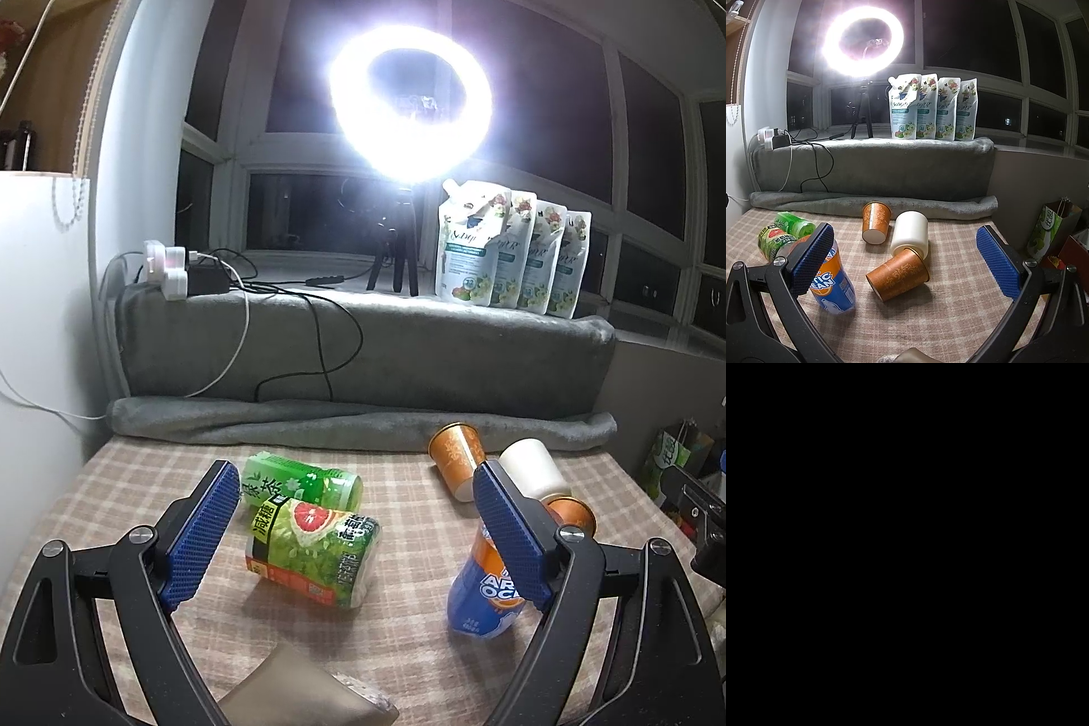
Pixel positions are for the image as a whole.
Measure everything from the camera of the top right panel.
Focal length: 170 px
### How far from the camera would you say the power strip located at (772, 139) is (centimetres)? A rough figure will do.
approximately 43cm

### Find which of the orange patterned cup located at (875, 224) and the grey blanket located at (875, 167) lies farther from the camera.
the grey blanket

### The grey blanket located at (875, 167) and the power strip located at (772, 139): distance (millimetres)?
approximately 375mm

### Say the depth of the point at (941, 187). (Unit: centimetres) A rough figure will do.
approximately 48cm

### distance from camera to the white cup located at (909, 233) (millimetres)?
approximately 302mm

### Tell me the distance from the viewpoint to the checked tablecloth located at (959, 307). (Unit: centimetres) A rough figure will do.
approximately 21cm

